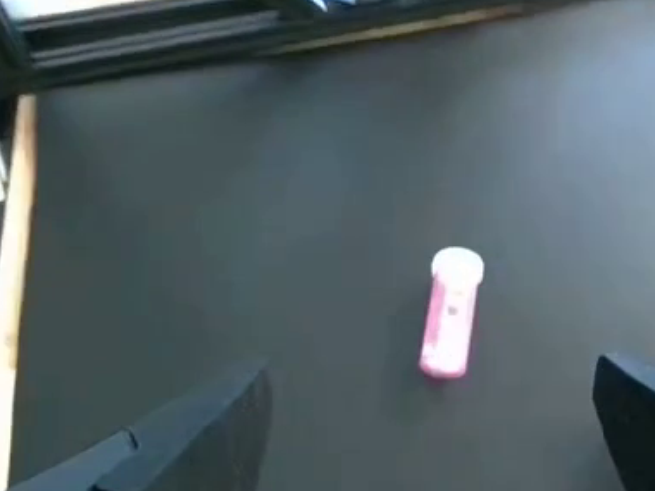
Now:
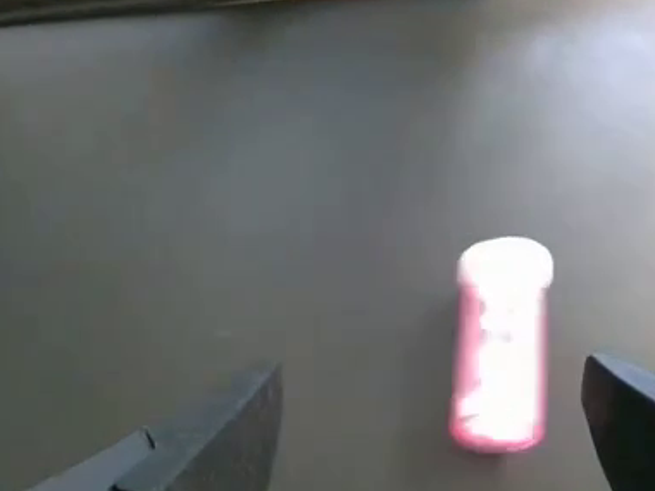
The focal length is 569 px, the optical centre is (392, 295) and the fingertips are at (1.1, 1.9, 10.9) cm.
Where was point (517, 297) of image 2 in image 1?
[463, 286]
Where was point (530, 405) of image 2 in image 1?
[464, 351]
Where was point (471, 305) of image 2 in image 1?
[438, 289]
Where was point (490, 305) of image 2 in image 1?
[448, 290]
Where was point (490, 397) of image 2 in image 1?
[442, 345]
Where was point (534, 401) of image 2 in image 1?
[466, 349]
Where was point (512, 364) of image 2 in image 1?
[456, 326]
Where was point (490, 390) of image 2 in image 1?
[442, 341]
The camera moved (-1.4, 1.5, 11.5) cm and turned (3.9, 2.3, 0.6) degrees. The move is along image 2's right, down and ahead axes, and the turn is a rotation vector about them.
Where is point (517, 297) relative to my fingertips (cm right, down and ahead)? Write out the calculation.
Match in image 1: (463, 286)
Lens distortion: small
With the camera's turn undone = (463, 286) rotated by (-3.9, -2.3, -0.6) degrees = (440, 324)
Disparity in x = 440 − 517 = -77 px
Pixels from centre = 440 − 392 = 48 px
Depth = (focal length × move right − pixels from centre × move ahead) ÷ disparity = (569 × (-1.4) − 48 × 11.5) ÷ (-77) = (-796.6 − 552) ÷ (-77) = -1348.6 ÷ (-77) = 17.5 cm
Right of the camera = (x − centre x) × depth ÷ focal length = (517 − 392) × 17.5 ÷ 569 = 3.8 cm
Down from the camera = (y − centre y) × depth ÷ focal length = (297 − 295) × 17.5 ÷ 569 = 0.1 cm
From the fingertips = (right, down, depth) − fingertips = (3.8, 0.1, 17.5) − (1.1, 1.9, 10.9) = (2.7, -1.8, 6.6) cm
Between the fingers? no
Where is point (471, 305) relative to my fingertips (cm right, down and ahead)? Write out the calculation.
Match in image 1: (438, 289)
Lens distortion: small
With the camera's turn undone = (438, 289) rotated by (-3.9, -2.3, -0.6) degrees = (415, 327)
Disparity in x = 415 − 471 = -56 px
Pixels from centre = 415 − 392 = 23 px
Depth = (focal length × move right − pixels from centre × move ahead) ÷ disparity = (569 × (-1.4) − 23 × 11.5) ÷ (-56) = (-796.6 − 264.5) ÷ (-56) = -1061.1 ÷ (-56) = 18.9 cm
Right of the camera = (x − centre x) × depth ÷ focal length = (471 − 392) × 18.9 ÷ 569 = 2.6 cm
Down from the camera = (y − centre y) × depth ÷ focal length = (305 − 295) × 18.9 ÷ 569 = 0.3 cm
From the fingertips = (right, down, depth) − fingertips = (2.6, 0.3, 18.9) − (1.1, 1.9, 10.9) = (1.5, -1.6, 8.0) cm
Between the fingers? no
